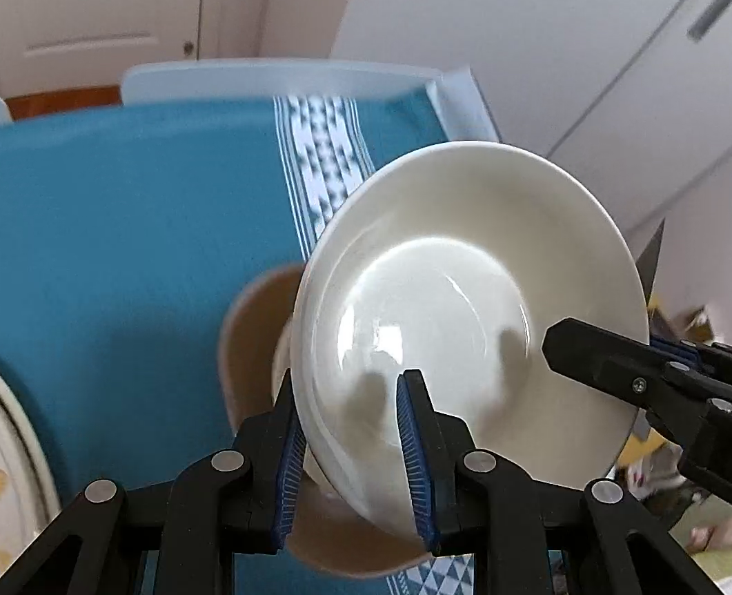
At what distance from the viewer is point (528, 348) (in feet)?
0.474

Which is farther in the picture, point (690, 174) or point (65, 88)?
point (65, 88)

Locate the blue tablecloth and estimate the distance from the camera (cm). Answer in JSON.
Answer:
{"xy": [78, 239], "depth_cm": 20.5}

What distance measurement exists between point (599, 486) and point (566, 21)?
21.31 inches

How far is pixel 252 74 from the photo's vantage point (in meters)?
0.265

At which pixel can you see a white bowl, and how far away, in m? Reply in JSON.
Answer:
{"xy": [465, 322], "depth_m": 0.143}

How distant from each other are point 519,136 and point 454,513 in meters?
0.662

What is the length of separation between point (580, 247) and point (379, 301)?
7.1 centimetres

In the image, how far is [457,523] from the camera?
0.217ft

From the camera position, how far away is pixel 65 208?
20.9 cm

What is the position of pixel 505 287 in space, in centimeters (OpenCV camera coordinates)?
(5.0, -0.3, 14.6)

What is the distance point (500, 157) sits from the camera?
116 millimetres

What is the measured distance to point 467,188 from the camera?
127mm

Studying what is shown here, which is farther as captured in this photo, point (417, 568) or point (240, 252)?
point (240, 252)

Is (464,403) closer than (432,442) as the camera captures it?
No

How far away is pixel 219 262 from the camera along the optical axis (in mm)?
229

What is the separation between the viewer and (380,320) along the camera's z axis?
0.441ft

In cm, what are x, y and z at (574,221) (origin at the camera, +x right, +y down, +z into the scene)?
(6.9, -2.5, 12.7)

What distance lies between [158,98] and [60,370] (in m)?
0.196
